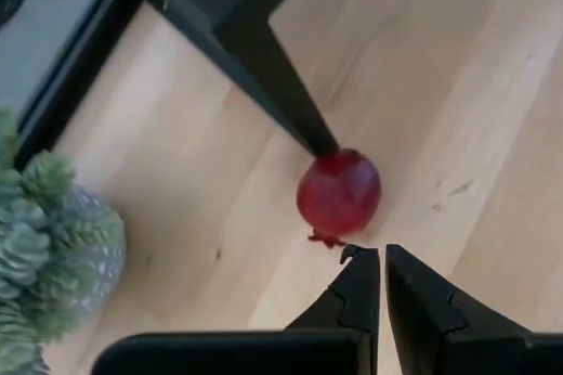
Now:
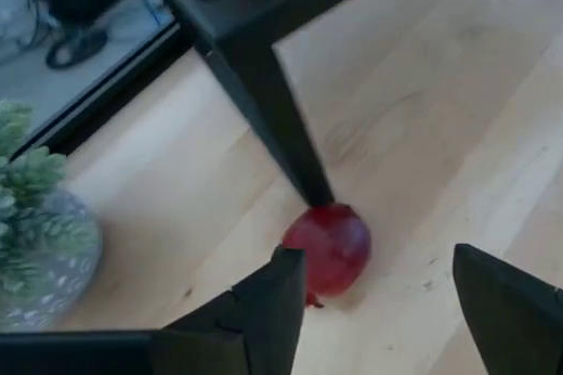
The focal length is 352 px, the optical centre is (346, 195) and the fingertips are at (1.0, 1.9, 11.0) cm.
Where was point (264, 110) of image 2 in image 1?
[267, 82]
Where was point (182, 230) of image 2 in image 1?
[195, 197]
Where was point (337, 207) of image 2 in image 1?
[343, 154]
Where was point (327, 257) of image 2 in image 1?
[342, 203]
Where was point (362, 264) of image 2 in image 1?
[374, 204]
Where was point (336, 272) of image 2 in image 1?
[352, 215]
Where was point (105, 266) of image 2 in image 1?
[133, 244]
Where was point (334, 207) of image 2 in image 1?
[340, 155]
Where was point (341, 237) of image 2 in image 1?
[352, 183]
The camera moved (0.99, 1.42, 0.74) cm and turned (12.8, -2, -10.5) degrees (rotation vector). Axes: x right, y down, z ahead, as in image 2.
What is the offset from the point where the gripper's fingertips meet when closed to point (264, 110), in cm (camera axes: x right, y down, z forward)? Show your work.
Match in image 1: (267, 82)
Lens distortion: small
Without the rotation = (267, 82) rotated by (-12.8, 2, 10.5) degrees = (297, 154)
Shift in y = 154 - 110 = 44 px
Pixels from centre = 154 - 195 = -41 px
Depth = (focal length × move down - pixels from centre × move ahead) / shift = (352 × 1.42 - (-41) × 0.74) / 44 = (499.84 - (-30.34)) / 44 = 530.18 / 44 = 12.0 cm
Right of the camera = (x - centre x) × depth / focal length = (264 - 346) × 12.0 / 352 = -2.8 cm
Down from the camera = (y - centre y) × depth / focal length = (110 - 195) × 12.0 / 352 = -2.9 cm
From the fingertips = (right, down, depth) - fingertips = (-2.8, -2.9, 12.0) - (1.0, 1.9, 11.0) = (-3.8, -4.8, 1.0) cm
Between the fingers? no
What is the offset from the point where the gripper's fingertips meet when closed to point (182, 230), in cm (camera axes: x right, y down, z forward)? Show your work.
Match in image 1: (195, 197)
Lens distortion: small
Without the rotation = (195, 197) rotated by (-12.8, 2, 10.5) degrees = (202, 249)
Shift in x = 202 - 182 = 20 px
Pixels from centre = 202 - 346 = -144 px
Depth = (focal length × move right - pixels from centre × move ahead) / shift = (352 × 0.99 - (-144) × 0.74) / 20 = (348.48 - (-106.56)) / 20 = 455.04 / 20 = 22.8 cm
Right of the camera = (x - centre x) × depth / focal length = (182 - 346) × 22.8 / 352 = -10.6 cm
Down from the camera = (y - centre y) × depth / focal length = (230 - 195) × 22.8 / 352 = 2.3 cm
From the fingertips = (right, down, depth) - fingertips = (-10.6, 2.3, 22.8) - (1.0, 1.9, 11.0) = (-11.6, 0.4, 11.8) cm
Between the fingers? no
